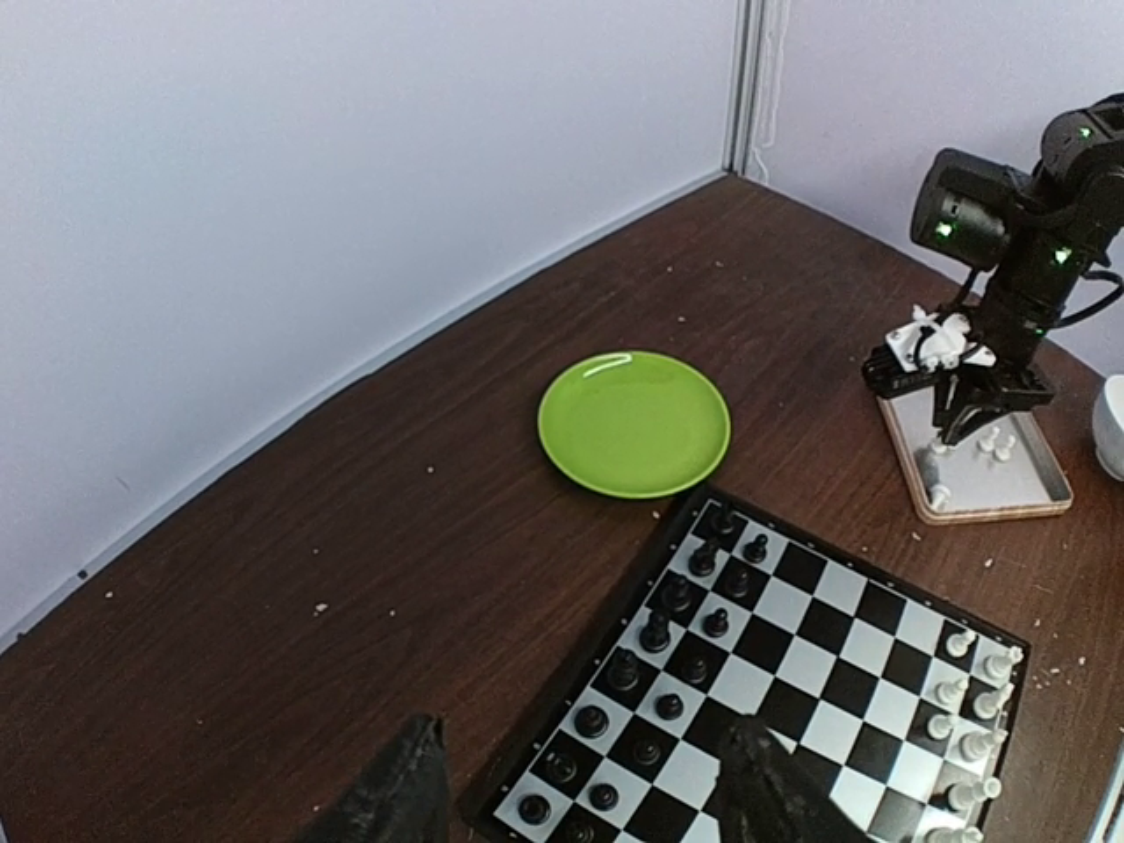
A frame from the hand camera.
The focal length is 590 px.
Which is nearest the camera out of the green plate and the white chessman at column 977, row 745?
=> That would be the white chessman.
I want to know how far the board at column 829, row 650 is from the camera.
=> Depth: 336 mm.
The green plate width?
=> I'd estimate 149 mm.
